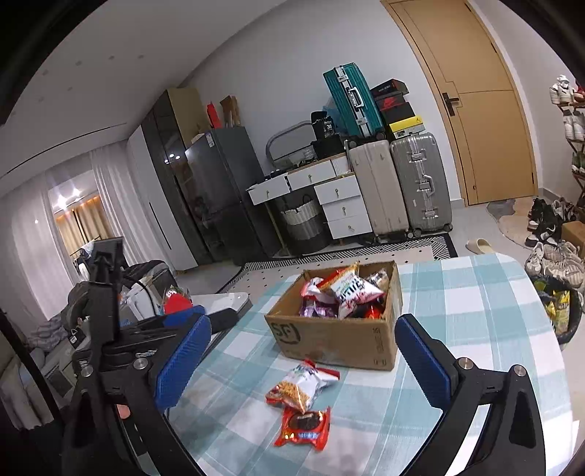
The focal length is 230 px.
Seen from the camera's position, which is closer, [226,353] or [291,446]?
[291,446]

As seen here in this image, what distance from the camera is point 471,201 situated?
62.22 inches

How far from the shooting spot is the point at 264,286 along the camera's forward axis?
69.13 inches

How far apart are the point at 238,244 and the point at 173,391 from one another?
2252 millimetres

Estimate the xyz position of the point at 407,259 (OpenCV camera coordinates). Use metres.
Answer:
(0.677, 0.036, 1.335)

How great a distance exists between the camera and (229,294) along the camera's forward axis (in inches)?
36.95

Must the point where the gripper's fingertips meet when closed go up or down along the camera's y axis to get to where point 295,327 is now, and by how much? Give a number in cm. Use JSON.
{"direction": "down", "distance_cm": 7.1}

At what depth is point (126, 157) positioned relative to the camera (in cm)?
240.8

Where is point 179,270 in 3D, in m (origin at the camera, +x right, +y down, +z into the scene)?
(-1.869, 0.252, 3.064)

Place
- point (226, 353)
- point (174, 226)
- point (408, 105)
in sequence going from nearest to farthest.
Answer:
1. point (226, 353)
2. point (408, 105)
3. point (174, 226)

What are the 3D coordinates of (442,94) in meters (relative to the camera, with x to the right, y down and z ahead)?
(1.192, -1.353, 1.259)

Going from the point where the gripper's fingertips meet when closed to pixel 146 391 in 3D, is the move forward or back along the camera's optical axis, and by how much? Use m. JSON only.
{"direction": "back", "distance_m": 0.079}

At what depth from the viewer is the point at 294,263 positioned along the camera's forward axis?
1.927 m

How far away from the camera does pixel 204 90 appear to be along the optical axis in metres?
2.015

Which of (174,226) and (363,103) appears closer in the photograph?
(363,103)

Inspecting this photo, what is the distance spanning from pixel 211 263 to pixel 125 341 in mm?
2854

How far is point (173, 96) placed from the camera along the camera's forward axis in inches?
69.50

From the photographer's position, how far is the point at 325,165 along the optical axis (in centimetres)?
159.4

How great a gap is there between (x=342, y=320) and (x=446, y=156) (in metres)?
1.960

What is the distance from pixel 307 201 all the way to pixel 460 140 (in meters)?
1.531

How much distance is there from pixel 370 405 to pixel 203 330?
251 mm

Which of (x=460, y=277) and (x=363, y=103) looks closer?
(x=460, y=277)

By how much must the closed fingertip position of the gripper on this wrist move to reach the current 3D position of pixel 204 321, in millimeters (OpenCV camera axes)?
(-49, -3, -28)

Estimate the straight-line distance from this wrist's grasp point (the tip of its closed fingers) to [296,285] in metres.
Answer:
0.297

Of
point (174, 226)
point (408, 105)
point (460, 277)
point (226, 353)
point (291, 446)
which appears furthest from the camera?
point (174, 226)

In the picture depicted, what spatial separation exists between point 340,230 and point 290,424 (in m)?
1.660

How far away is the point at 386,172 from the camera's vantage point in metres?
1.420
